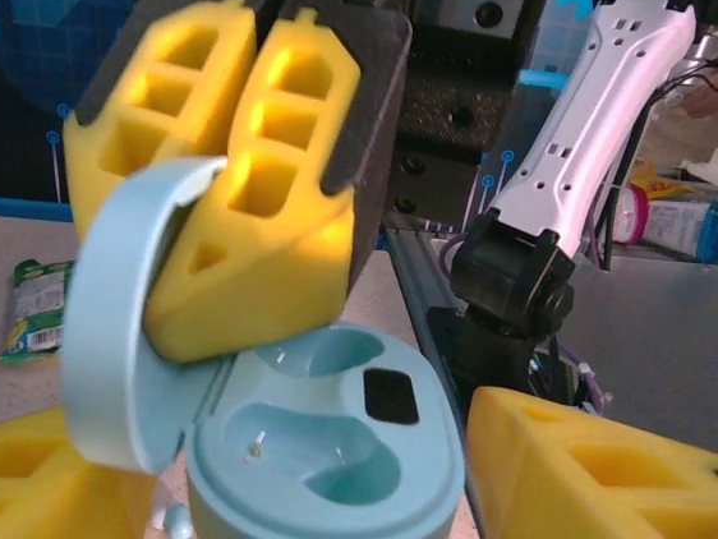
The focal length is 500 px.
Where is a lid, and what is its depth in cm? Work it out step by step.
Location: (708, 238)
Endpoints: (707, 211), (707, 262)
Apparent size = 262 - 211 = 51 px
Physical size: about 7.7 cm
Distance from the camera = focal length * physical size / apparent size = 500 * 7.7 / 51 = 75.5 cm
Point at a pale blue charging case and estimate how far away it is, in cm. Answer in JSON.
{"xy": [318, 433], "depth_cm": 6.5}
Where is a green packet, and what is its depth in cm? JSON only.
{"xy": [41, 284], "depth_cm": 46.8}
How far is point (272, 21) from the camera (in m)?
0.103
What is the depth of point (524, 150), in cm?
68.5
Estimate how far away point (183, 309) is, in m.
0.065
